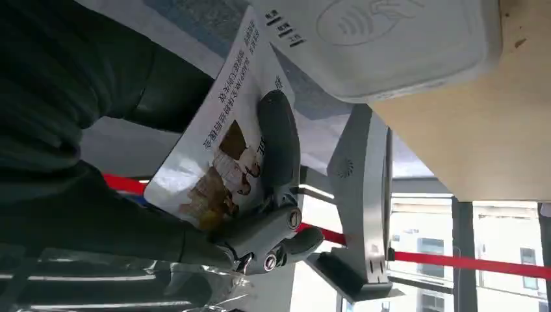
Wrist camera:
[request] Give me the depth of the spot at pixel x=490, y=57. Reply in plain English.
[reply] Measured from the camera, the spot at pixel x=490, y=57 is 12.3 cm away.
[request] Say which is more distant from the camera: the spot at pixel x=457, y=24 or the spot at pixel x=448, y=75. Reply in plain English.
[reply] Between the spot at pixel x=457, y=24 and the spot at pixel x=448, y=75, the object deeper in the scene is the spot at pixel x=448, y=75.
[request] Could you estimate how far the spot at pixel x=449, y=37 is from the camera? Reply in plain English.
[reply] Relative to the camera, the spot at pixel x=449, y=37 sits at a depth of 11.6 cm.
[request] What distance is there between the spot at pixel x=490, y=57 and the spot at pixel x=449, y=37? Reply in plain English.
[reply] Measured point to point, the spot at pixel x=490, y=57 and the spot at pixel x=449, y=37 are 2.4 cm apart.
